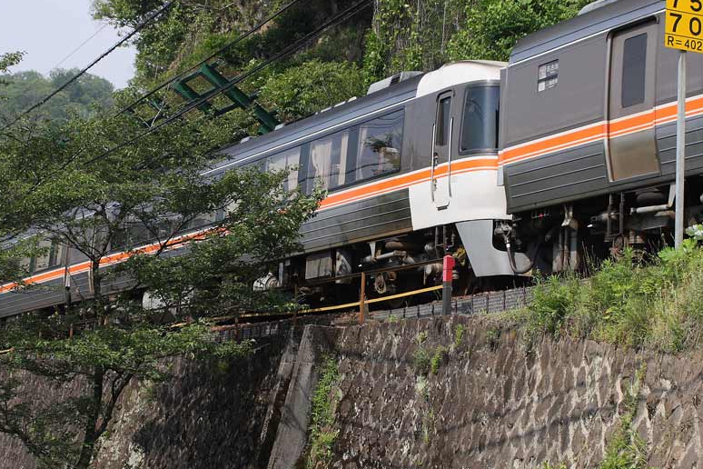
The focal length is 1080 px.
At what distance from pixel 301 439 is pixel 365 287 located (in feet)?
14.4

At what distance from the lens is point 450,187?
600 inches

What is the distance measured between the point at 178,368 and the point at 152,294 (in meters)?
2.17

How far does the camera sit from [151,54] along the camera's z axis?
41.8m

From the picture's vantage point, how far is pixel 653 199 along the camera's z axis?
41.4ft

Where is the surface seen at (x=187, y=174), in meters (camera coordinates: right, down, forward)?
(-2.58, -0.95, 17.00)

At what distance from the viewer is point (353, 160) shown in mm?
17468

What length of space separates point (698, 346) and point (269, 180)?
8604 mm

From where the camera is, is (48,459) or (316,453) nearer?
(316,453)

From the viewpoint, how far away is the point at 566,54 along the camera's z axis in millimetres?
13597

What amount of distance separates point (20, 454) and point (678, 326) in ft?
59.4

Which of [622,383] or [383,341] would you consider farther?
[383,341]

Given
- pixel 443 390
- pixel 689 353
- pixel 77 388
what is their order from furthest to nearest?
pixel 77 388 → pixel 443 390 → pixel 689 353

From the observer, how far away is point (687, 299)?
950 centimetres

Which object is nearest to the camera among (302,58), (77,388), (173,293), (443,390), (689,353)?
(689,353)

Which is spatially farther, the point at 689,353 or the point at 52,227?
the point at 52,227

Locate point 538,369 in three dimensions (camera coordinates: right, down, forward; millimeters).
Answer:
(1881, 1357, 11029)

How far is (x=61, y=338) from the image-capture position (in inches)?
659

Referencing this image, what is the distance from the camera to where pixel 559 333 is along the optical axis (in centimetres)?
1091

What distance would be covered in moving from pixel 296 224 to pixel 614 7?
19.1ft

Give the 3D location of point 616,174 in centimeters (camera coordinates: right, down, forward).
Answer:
(311, -71, 1278)

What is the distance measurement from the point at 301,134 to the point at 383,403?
6.90 meters

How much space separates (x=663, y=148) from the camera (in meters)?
12.2
